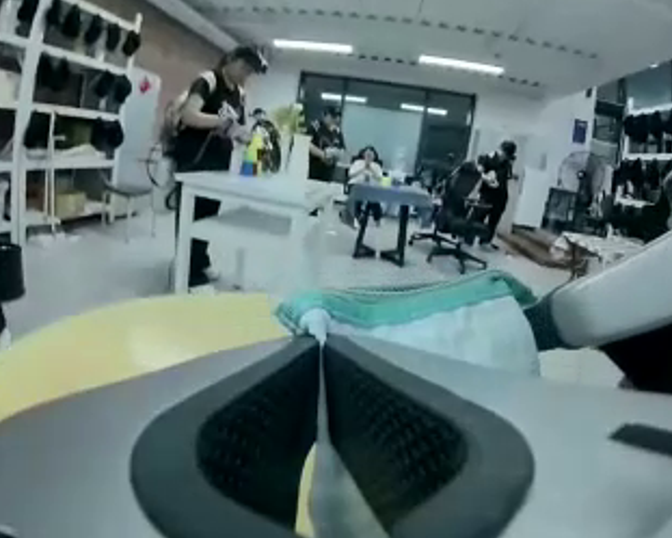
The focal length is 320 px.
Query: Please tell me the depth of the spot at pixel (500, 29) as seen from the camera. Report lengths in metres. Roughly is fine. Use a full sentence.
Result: From the viewpoint of this photo, the spot at pixel (500, 29) is 3.2 metres away.
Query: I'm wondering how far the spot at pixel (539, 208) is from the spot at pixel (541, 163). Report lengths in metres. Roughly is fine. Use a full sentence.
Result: The real-world distance between the spot at pixel (541, 163) and the spot at pixel (539, 208) is approximately 0.8 metres.
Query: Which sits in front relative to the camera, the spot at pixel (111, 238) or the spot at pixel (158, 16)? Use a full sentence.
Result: Of the spot at pixel (111, 238) and the spot at pixel (158, 16), nearest the camera position is the spot at pixel (111, 238).
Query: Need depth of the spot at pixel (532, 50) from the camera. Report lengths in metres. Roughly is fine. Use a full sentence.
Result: The z-distance from the camera to the spot at pixel (532, 50) is 3.5 metres.
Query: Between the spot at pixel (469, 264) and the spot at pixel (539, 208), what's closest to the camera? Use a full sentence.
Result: Looking at the spot at pixel (469, 264) and the spot at pixel (539, 208), the camera sits closer to the spot at pixel (469, 264).
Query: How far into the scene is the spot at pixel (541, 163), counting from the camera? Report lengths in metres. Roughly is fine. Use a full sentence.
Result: From where the picture was taken, the spot at pixel (541, 163) is about 5.0 metres away.
